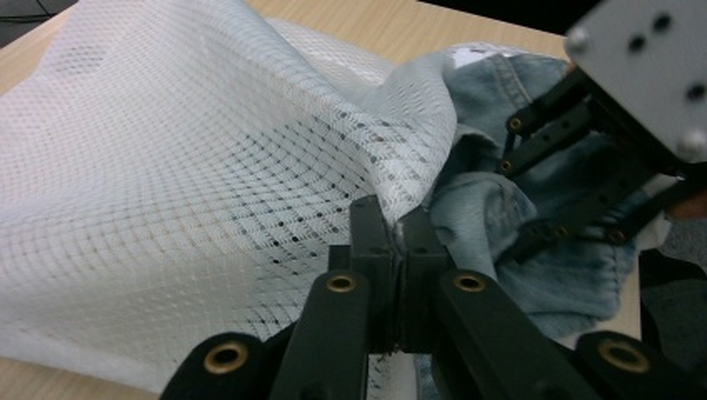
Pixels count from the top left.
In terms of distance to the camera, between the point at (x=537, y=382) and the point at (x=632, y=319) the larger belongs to the point at (x=632, y=319).
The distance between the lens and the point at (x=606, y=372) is 2 inches.
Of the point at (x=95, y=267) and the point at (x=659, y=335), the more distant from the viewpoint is the point at (x=659, y=335).
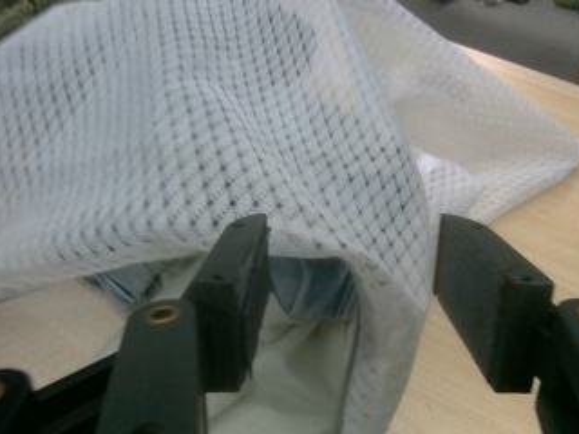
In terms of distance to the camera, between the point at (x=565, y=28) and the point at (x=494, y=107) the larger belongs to the point at (x=565, y=28).
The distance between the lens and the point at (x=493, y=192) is 10 inches.
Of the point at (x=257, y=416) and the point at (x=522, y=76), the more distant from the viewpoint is the point at (x=522, y=76).
